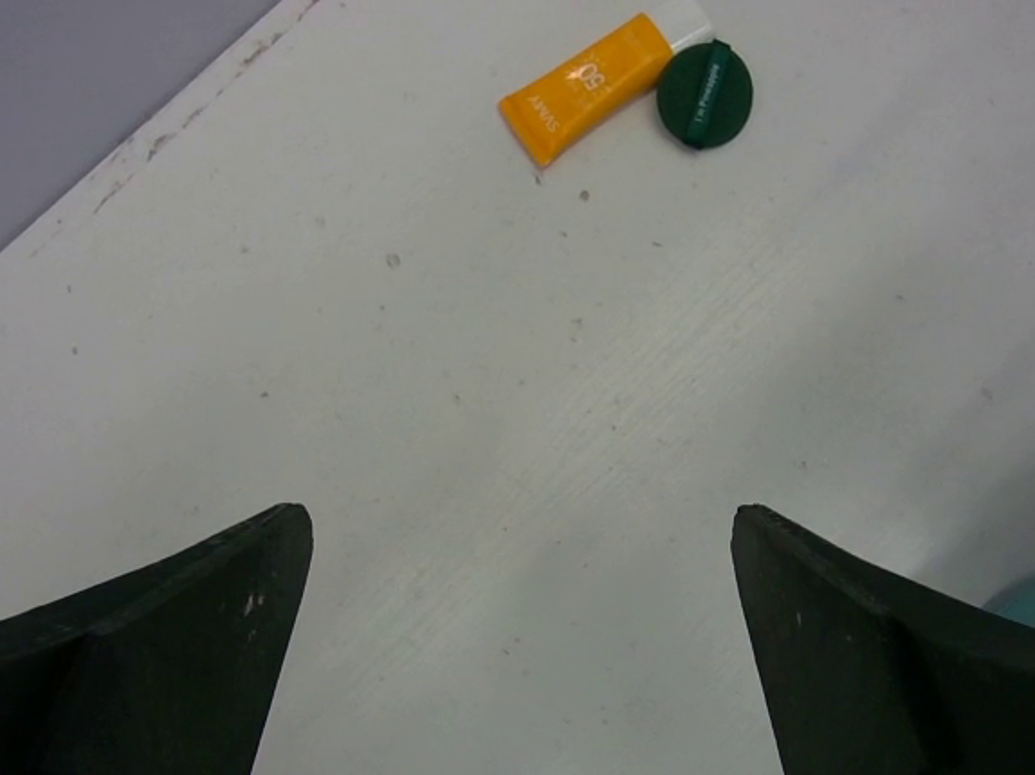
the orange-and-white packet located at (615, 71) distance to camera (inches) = 14.4
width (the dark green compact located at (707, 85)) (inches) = 2.0
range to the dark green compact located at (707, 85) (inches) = 14.3
